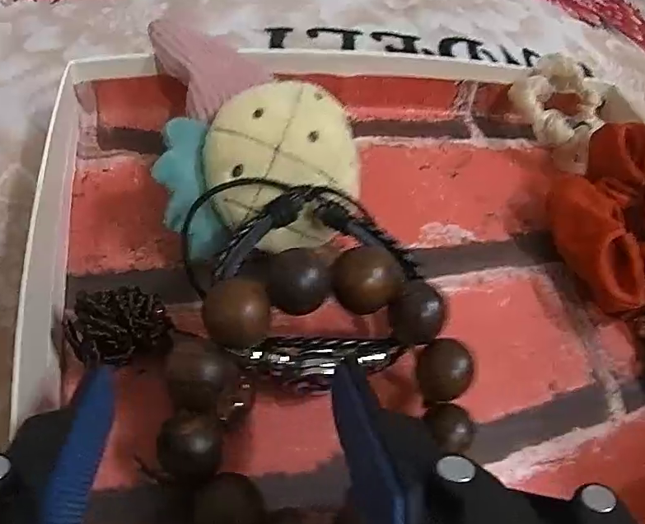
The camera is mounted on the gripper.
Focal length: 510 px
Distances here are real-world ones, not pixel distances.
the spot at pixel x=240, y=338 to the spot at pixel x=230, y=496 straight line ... 4.2 cm
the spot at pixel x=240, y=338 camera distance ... 13.3 cm
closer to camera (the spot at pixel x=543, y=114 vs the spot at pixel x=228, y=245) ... the spot at pixel x=228, y=245
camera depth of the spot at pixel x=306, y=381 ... 14.8 cm
